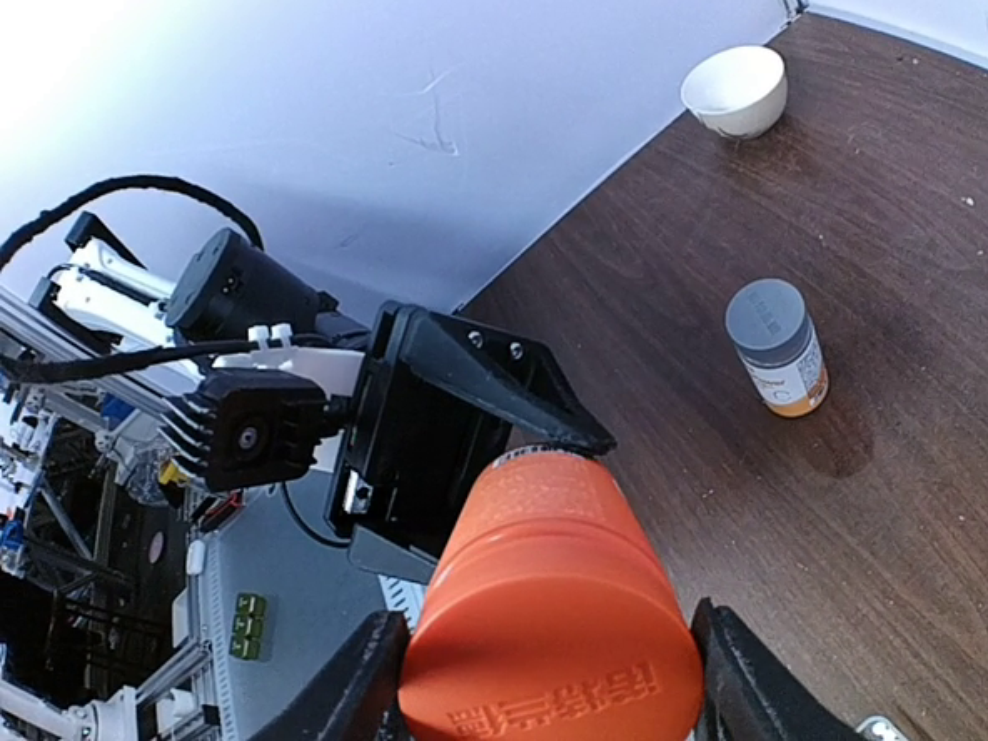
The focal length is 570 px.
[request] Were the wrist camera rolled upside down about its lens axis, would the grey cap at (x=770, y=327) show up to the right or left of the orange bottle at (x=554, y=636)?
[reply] Left.
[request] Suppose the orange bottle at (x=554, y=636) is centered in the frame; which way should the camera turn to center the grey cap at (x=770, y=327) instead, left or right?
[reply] Right.
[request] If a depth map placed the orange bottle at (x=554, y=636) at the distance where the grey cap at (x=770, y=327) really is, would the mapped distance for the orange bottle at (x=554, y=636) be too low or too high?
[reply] Too high.
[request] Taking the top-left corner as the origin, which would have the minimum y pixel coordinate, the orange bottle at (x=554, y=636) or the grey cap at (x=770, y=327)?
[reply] The grey cap.
